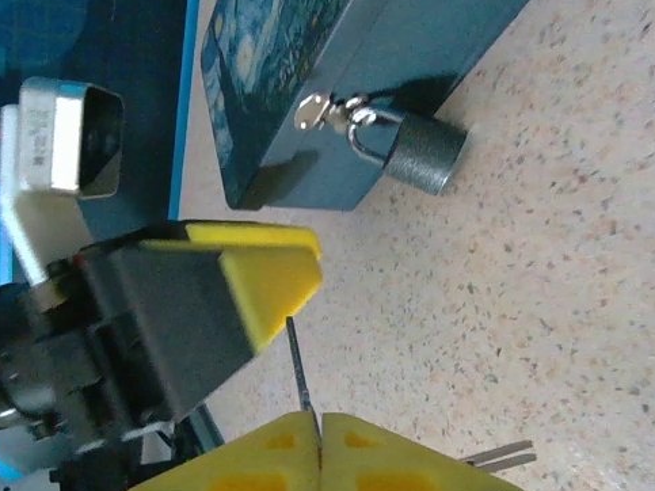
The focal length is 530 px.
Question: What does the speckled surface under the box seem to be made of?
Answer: It looks like stone or a stone-like material such as terrazzo.

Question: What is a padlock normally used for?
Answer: It is used to keep something such as a box, door or gate locked shut.

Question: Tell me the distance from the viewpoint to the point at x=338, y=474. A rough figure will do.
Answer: 3 in

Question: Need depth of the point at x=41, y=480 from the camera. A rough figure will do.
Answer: 19 in

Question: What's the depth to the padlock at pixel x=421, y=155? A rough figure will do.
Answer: 9 in

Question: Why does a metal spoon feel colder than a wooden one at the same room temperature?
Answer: Metal conducts heat away from your hand faster than wood does.

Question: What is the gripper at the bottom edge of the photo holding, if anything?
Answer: A thin, dark metal tool

